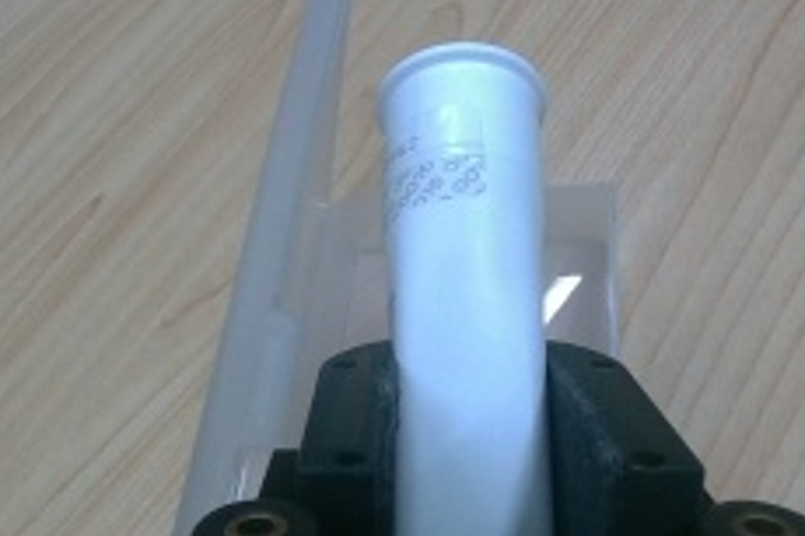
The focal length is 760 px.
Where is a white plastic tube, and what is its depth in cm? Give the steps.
Location: (460, 369)
Endpoints: (401, 378), (545, 375)
Size in the image = sqrt((545 - 401)^2 + (378 - 375)^2) = 144 px
Physical size ≈ 1.9 cm
Depth = focal length * physical size / size in the image = 760 * 1.9 / 144 = 10.0 cm
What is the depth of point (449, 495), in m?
0.094
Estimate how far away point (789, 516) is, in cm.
7.4
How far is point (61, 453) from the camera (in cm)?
20.4
